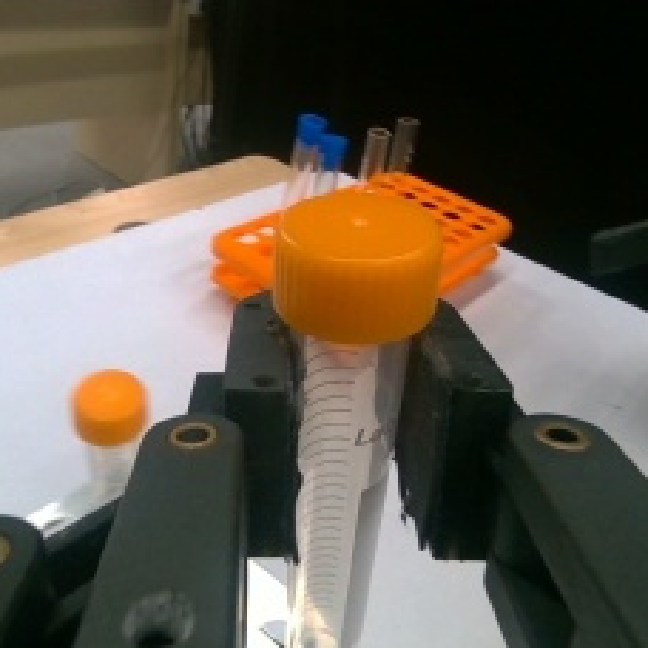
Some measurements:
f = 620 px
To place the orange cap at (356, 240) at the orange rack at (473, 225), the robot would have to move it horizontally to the right in the image.
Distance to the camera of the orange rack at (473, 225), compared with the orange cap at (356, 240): farther.
